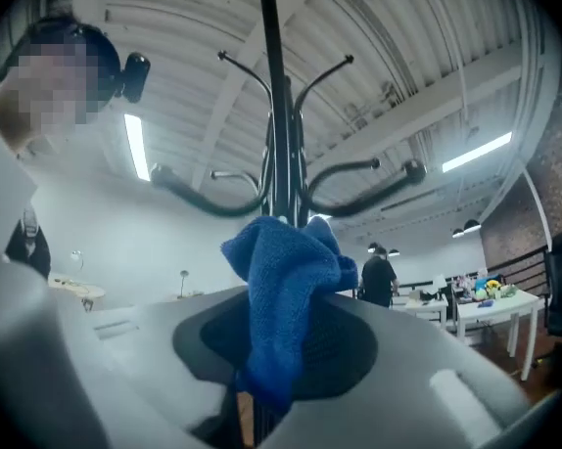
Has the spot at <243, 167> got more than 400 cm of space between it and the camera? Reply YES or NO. NO
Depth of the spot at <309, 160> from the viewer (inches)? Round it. 90
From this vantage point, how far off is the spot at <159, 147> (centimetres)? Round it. 183
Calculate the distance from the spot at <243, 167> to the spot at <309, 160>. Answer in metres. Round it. 1.17
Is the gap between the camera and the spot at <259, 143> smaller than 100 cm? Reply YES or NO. NO
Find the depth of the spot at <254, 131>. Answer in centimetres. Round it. 174
